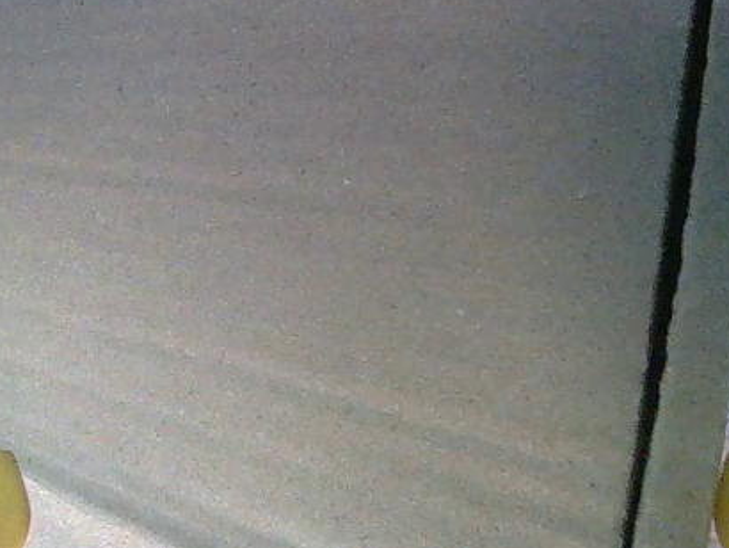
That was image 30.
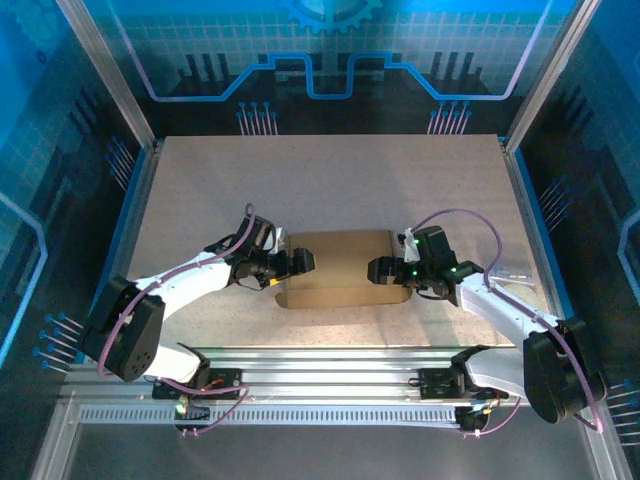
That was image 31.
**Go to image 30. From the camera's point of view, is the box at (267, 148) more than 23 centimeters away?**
No.

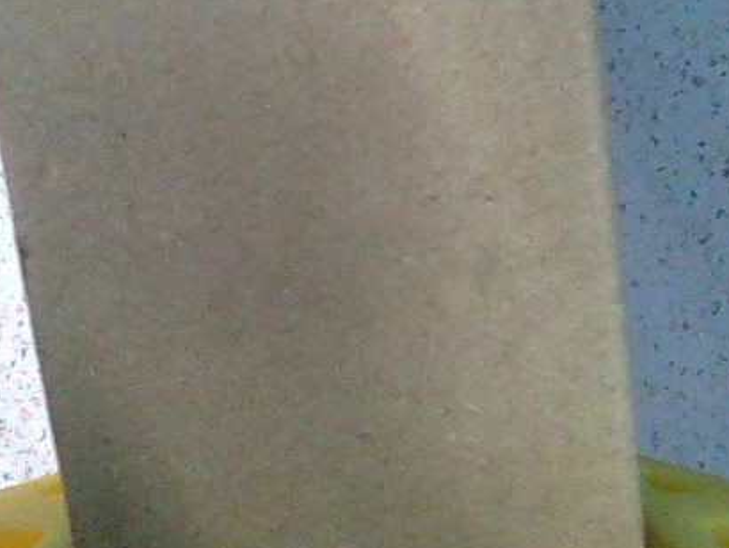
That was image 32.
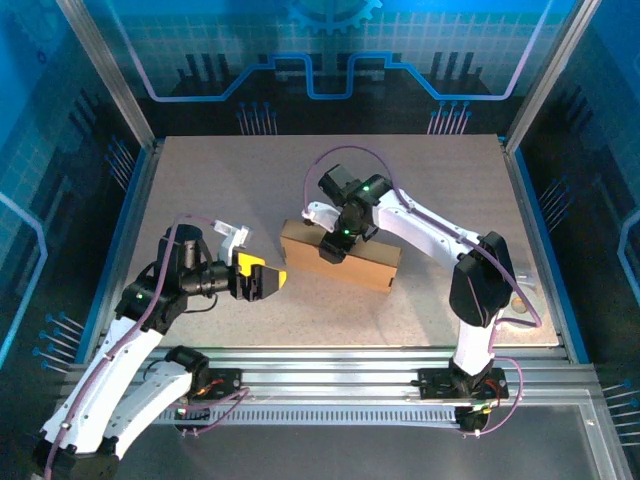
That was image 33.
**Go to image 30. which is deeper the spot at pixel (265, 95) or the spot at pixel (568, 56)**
The spot at pixel (265, 95).

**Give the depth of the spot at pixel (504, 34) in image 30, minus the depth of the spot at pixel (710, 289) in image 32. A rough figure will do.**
-8 centimeters.

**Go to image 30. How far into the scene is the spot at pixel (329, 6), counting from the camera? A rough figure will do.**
15 centimeters.

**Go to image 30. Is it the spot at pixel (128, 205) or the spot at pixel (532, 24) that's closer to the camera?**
The spot at pixel (532, 24).

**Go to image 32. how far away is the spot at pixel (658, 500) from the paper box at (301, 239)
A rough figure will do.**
5 centimeters.

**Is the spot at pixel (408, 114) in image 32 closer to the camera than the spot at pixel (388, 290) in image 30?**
Yes.

